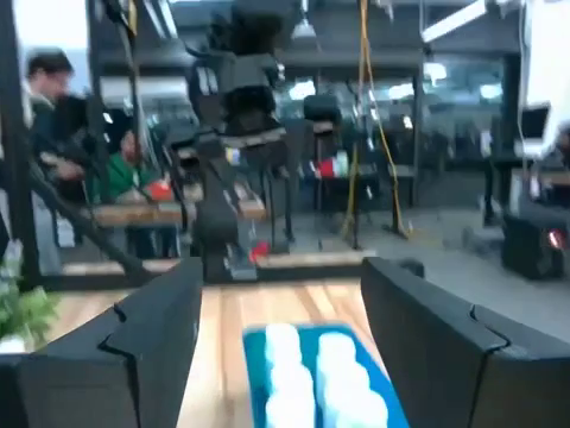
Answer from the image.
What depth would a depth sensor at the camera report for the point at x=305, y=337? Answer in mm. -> 451 millimetres.
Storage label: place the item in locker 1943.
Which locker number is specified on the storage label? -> The label specifies locker 1943.
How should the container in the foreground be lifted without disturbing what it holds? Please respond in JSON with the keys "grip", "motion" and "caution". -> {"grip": "hold the rim or sides firmly", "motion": "lift slowly and keep it level", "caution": "avoid tilting it so that the contents do not shift or fall out"}
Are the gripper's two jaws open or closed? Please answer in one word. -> Open
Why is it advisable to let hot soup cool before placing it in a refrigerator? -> Hot soup can warm the refrigerator's interior and raise the temperature of the other food stored there.
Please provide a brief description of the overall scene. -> The photo shows a blurred indoor workspace, with dark gripper jaws framing a wooden surface and a blue tray of white objects. Behind it are dark equipment, hanging cables and people at a workbench. Green leaves are visible at the left edge.
